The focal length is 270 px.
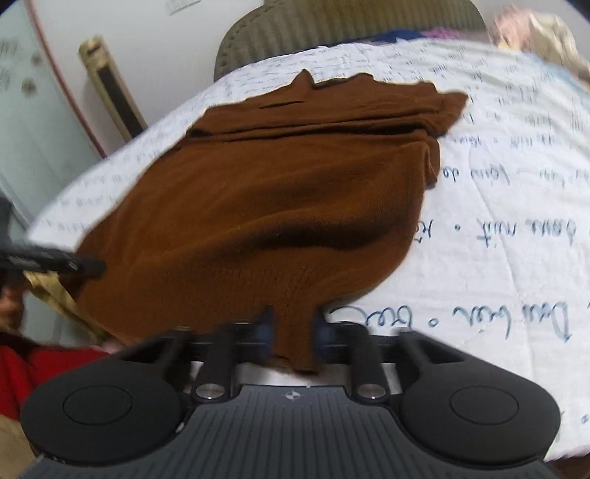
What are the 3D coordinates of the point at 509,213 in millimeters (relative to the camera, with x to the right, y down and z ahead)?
(165, -24, 157)

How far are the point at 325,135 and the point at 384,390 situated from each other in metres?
0.29

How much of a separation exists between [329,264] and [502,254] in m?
0.12

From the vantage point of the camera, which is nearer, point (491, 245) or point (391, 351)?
point (391, 351)

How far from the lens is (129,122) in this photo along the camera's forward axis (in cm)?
99.1

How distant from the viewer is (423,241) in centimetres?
16.9

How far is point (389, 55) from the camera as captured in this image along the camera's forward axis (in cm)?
52.8

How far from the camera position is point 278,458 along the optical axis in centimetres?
3.7

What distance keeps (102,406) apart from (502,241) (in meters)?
0.22

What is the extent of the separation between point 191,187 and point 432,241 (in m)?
0.25

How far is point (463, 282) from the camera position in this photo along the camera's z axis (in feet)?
0.46

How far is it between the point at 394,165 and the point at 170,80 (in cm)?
140.1

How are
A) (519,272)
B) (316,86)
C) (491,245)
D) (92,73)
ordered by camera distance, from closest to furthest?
(519,272), (491,245), (316,86), (92,73)

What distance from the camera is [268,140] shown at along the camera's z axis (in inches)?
13.20

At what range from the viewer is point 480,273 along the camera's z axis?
14.0cm

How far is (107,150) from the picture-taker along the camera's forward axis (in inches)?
47.72

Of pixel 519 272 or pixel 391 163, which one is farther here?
pixel 391 163

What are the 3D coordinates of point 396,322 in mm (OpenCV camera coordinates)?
(59, 43, 141)

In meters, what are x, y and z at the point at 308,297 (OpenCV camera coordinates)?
(0.009, 0.028, 0.145)

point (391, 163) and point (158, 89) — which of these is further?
point (158, 89)

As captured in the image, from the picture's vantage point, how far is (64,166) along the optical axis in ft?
2.70

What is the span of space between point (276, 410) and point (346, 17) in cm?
170.1

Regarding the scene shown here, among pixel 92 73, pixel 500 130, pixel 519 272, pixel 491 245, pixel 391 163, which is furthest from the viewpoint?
pixel 92 73
